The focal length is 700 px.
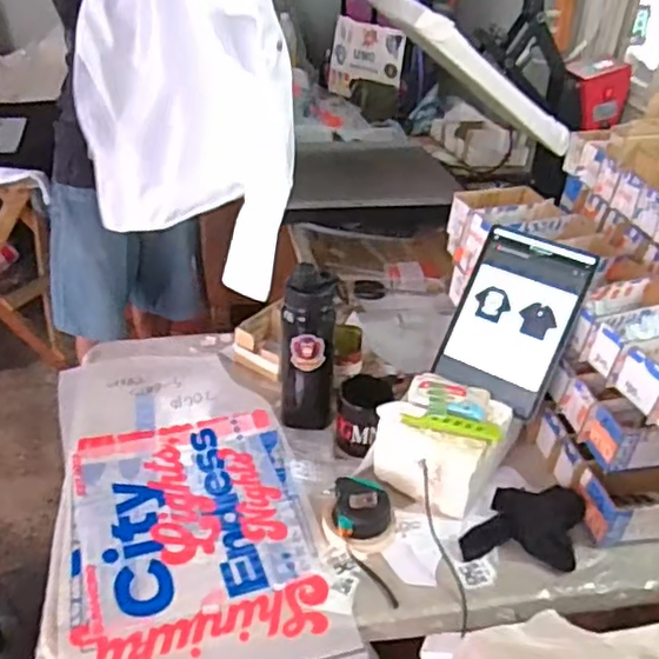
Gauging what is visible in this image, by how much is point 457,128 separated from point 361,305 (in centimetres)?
103.9

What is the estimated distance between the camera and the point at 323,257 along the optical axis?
158.5cm

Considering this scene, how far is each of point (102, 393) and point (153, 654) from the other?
45.7 centimetres

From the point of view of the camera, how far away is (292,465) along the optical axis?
99.3 centimetres

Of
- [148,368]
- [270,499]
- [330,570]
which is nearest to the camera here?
[330,570]

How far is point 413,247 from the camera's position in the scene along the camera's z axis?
1638 millimetres

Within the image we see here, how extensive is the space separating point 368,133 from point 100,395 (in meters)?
1.524

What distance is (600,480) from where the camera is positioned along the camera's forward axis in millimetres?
920

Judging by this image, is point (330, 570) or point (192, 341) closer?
point (330, 570)

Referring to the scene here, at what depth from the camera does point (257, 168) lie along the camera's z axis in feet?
4.076

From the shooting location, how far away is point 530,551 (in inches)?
34.98

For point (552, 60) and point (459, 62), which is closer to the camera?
point (459, 62)

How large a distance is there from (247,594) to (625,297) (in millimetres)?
673

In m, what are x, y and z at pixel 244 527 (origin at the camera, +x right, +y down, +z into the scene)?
(-0.111, 0.257, 0.912)

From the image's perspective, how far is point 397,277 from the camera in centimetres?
152.3

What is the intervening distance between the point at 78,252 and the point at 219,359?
693 mm

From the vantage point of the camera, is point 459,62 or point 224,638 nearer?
point 224,638

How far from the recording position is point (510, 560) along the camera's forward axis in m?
0.886

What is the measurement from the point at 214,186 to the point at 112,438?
51.4 cm

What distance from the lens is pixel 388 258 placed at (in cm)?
160.5

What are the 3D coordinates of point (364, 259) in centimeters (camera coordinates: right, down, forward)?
(7.9, -15.9, 159.2)

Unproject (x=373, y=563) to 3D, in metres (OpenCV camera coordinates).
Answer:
(0.055, 0.292, 0.878)

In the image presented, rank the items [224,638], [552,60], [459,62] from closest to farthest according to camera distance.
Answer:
1. [224,638]
2. [459,62]
3. [552,60]
